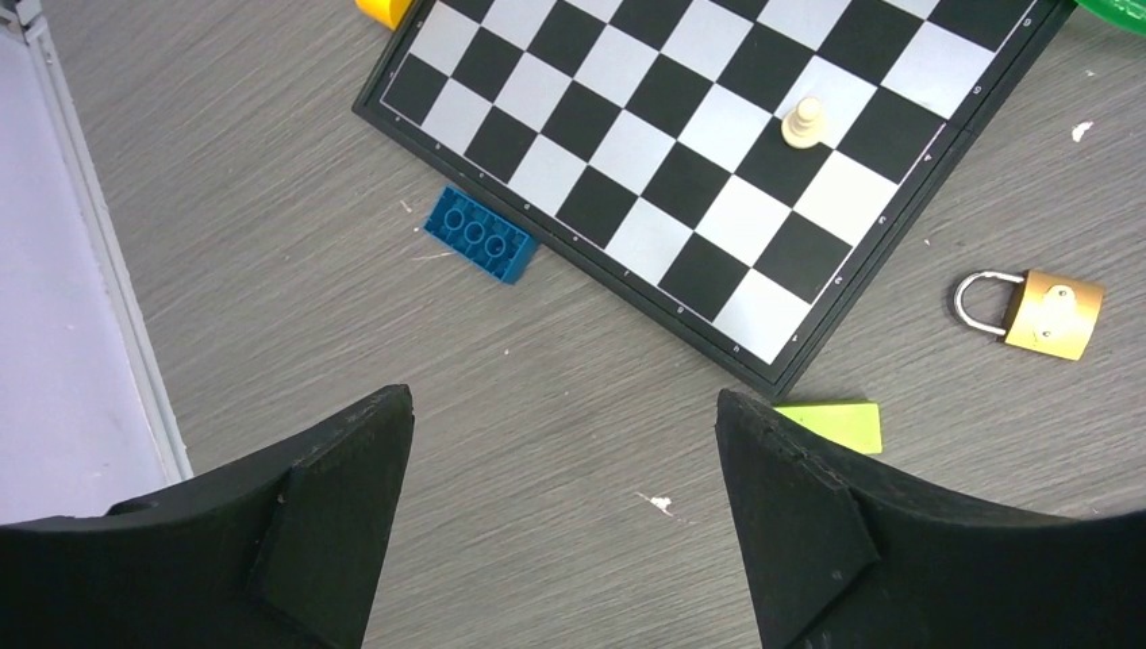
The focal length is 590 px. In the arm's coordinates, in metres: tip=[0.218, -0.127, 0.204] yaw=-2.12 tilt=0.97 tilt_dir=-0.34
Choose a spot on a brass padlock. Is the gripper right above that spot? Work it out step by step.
Brass padlock: pixel (1052, 314)
Where the gripper would land: (661, 379)
Error right in the picture ≈ 0.185 m
Error up in the picture ≈ 0.032 m
Picture right, in the arm's axes = (cos(yaw), sin(yaw)) = (cos(-2.12), sin(-2.12)) = (-0.522, -0.853)
Picture up, in the arm's axes = (-sin(yaw), cos(yaw)) = (0.853, -0.522)
Move = error right × picture right + error up × picture up = 0.185 × (-0.522, -0.853) + 0.032 × (0.853, -0.522) = (-0.069, -0.175) m
New position = tip + move = (0.218, -0.127) + (-0.069, -0.175) = (0.149, -0.302) m
Distance to move = √((-0.069)² + (-0.175)²) = 0.188 m
Lined up (within 0.02 m)? 0.188 ≥ 0.02, so no
